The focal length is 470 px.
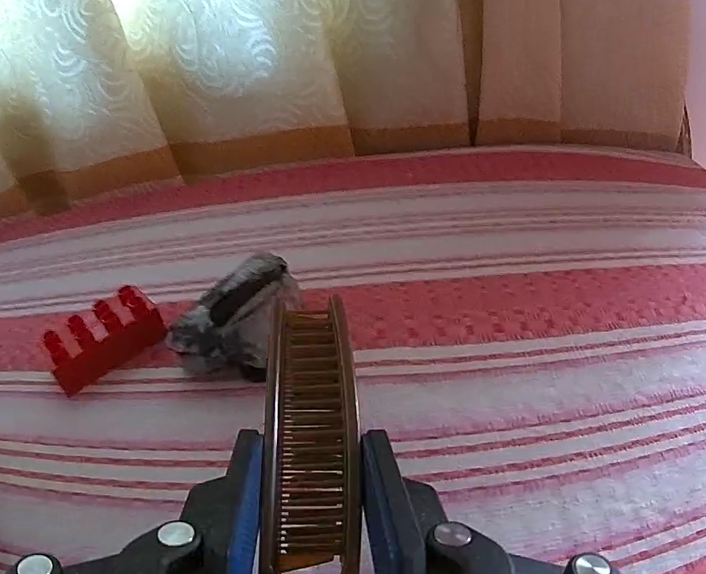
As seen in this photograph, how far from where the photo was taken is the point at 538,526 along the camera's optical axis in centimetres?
13.4

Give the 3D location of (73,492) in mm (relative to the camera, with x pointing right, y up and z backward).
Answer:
(-111, -82, -151)

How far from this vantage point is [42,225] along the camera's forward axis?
37.0cm

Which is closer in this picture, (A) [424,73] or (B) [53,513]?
(B) [53,513]

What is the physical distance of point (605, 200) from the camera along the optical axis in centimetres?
31.7

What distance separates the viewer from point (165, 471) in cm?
16.1

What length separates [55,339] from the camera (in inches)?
7.90

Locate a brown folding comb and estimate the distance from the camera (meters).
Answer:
(313, 452), 0.109 meters

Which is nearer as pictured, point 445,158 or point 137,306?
point 137,306

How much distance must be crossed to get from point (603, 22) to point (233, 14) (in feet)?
1.013

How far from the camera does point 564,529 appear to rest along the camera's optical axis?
13.1cm

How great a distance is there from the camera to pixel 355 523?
0.318ft

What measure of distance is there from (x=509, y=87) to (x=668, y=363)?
10.56 inches

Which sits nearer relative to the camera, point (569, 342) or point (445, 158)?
point (569, 342)

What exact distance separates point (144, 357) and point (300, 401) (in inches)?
5.15

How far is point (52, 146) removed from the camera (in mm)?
353

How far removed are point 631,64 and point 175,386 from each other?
1.483ft

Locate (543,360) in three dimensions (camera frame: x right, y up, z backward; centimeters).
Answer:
(8.5, -3.1, -19.6)
